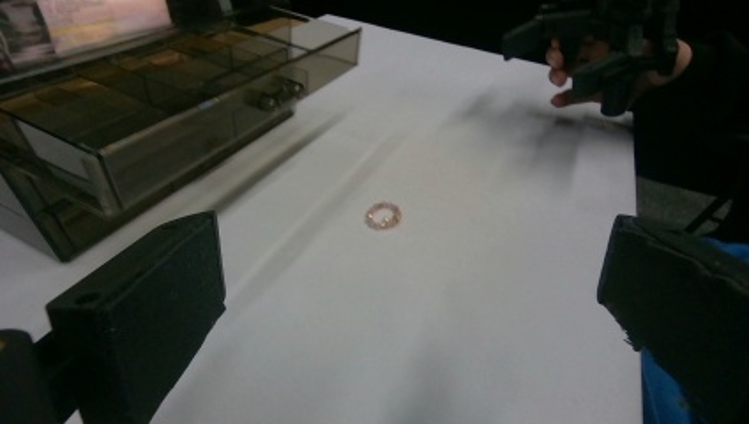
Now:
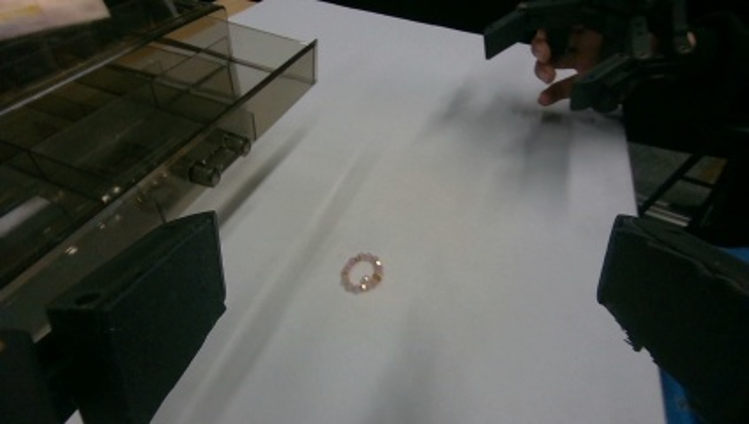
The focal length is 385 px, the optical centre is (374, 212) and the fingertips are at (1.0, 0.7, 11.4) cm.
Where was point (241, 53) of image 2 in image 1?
[297, 40]
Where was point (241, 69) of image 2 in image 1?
[296, 51]
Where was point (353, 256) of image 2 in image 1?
[377, 203]
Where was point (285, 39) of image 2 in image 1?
[334, 26]
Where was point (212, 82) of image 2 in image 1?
[274, 56]
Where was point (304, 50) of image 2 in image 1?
[350, 34]
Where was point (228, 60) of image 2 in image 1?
[288, 45]
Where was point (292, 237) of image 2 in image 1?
[326, 187]
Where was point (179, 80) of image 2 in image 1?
[248, 52]
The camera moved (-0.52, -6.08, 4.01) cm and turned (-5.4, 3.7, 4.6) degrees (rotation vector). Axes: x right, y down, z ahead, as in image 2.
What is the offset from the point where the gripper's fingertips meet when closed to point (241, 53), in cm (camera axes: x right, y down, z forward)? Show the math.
In image 1: (297, 40)
Lens distortion: small
With the camera's turn undone = (297, 40) rotated by (5.4, -3.7, -4.6) degrees = (250, -1)
Parallax in y = -1 - 53 = -54 px
Pixels from centre = -1 - 212 = -213 px
Depth = (focal length * move down - pixels from centre * move ahead) / parallax = (385 * (-6.08) - (-213) * 4.01) / (-54) = (-2340.8 - (-854.13)) / (-54) = -1486.67 / (-54) = 27.5 cm
Right of the camera = (x - centre x) * depth / focal length = (241 - 374) * 27.5 / 385 = -9.5 cm
Down from the camera = (y - centre y) * depth / focal length = (53 - 212) * 27.5 / 385 = -11.4 cm
Offset = (right, down, depth) - fingertips = (-9.5, -11.4, 27.5) - (1.0, 0.7, 11.4) = (-10.5, -12.1, 16.1) cm
Between the fingers? no
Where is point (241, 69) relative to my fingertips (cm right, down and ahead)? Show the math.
In image 1: (296, 51)
Lens distortion: small
With the camera's turn undone = (296, 51) rotated by (5.4, -3.7, -4.6) degrees = (250, 12)
Parallax in y = 12 - 69 = -57 px
Pixels from centre = 12 - 212 = -200 px
Depth = (focal length * move down - pixels from centre * move ahead) / parallax = (385 * (-6.08) - (-200) * 4.01) / (-57) = (-2340.8 - (-802)) / (-57) = -1538.8 / (-57) = 27.0 cm
Right of the camera = (x - centre x) * depth / focal length = (241 - 374) * 27.0 / 385 = -9.3 cm
Down from the camera = (y - centre y) * depth / focal length = (69 - 212) * 27.0 / 385 = -10.0 cm
Offset = (right, down, depth) - fingertips = (-9.3, -10.0, 27.0) - (1.0, 0.7, 11.4) = (-10.3, -10.7, 15.6) cm
Between the fingers? no
